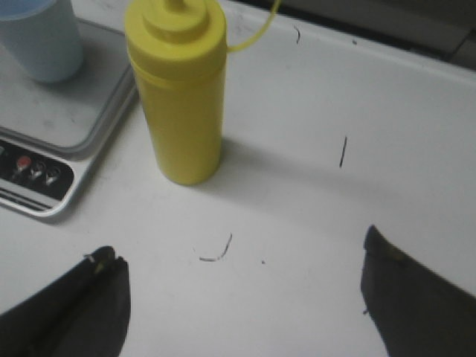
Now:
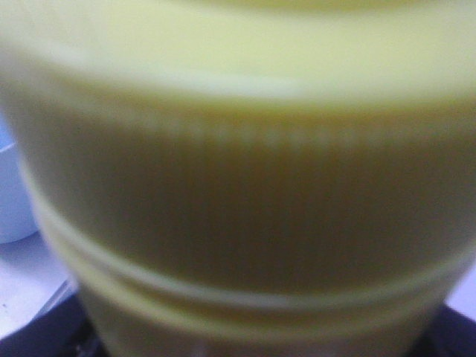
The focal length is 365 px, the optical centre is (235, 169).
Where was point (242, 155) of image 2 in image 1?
out of view
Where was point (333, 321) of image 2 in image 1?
on the gripper
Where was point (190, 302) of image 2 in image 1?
on the gripper
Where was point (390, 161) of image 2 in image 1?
out of view
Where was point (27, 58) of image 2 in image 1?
out of view
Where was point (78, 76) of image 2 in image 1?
out of view
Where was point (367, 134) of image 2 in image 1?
out of view
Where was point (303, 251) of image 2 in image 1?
on the gripper
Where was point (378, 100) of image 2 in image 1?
out of view
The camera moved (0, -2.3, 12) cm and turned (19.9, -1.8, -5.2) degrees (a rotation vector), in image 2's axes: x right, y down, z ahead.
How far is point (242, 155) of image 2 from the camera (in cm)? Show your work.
In image 1: out of view, so can't triangulate
Depth by eye ~ 18.6 cm
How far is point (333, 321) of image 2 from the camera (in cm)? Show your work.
In image 1: it moves with the camera, so can't triangulate
Depth by eye ~ 7.1 cm
